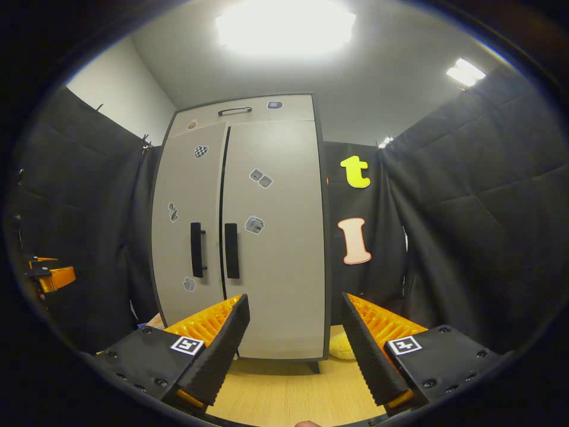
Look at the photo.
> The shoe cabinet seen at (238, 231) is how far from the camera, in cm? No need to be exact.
It's about 46 cm away.
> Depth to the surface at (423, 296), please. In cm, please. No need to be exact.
76 cm or so.
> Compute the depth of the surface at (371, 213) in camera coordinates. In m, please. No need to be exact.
Around 1.19 m.
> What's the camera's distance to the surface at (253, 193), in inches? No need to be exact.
I'd estimate 19 in.
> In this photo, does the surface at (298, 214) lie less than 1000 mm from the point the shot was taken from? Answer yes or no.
yes
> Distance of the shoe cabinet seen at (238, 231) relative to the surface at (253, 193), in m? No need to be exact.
It's about 0.12 m.
